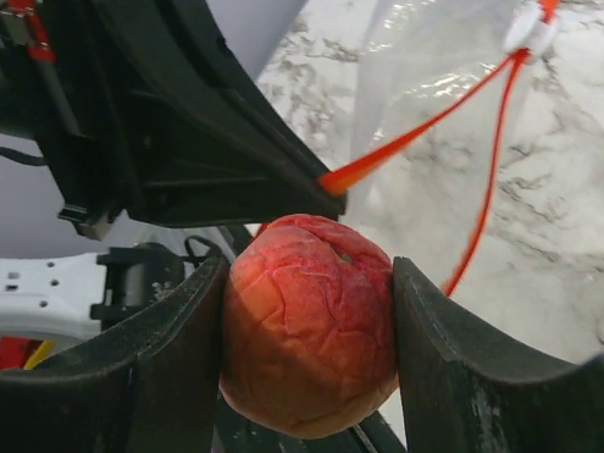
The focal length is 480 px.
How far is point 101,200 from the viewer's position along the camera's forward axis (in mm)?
189

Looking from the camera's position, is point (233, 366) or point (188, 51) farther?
point (188, 51)

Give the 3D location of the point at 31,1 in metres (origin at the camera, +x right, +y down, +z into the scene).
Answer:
(-0.071, -0.059, 0.127)

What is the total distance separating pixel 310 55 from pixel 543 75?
0.30 m

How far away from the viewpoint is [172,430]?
3.29 inches

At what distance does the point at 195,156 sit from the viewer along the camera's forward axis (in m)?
0.19

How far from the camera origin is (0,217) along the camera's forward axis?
64.0 cm

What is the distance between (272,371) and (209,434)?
0.02m

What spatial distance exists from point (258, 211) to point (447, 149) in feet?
0.80

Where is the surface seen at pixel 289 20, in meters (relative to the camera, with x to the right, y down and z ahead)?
(-0.017, -0.292, 0.667)

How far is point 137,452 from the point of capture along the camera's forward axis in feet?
0.23

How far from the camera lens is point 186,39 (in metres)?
0.16

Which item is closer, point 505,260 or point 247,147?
point 247,147

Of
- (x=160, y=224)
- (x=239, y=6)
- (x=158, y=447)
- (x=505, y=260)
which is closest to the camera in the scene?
(x=158, y=447)

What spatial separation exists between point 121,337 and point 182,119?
0.10 m

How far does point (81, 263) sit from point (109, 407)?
0.39 meters

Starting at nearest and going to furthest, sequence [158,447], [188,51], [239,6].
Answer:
[158,447] < [188,51] < [239,6]

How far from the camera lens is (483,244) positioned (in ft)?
1.13

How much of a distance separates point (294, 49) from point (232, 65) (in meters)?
0.45

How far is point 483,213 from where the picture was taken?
0.34 metres

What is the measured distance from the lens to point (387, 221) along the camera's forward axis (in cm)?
41.5

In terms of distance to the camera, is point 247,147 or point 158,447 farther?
point 247,147

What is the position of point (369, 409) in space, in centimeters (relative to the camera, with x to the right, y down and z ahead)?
(1.8, 4.8, 12.7)
